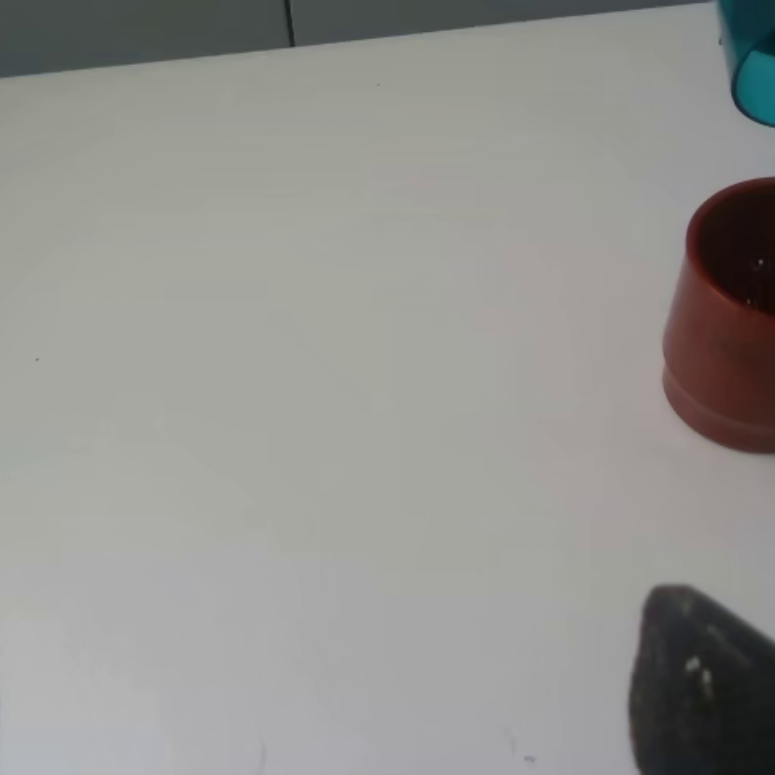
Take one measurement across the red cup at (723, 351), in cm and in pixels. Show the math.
Physical size ≈ 10.7 cm
Edges: (723, 189), (723, 444)
Apparent size = 444 − 189 = 255 px
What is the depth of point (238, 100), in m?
0.640
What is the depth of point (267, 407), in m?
0.469
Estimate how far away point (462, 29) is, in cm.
67.4
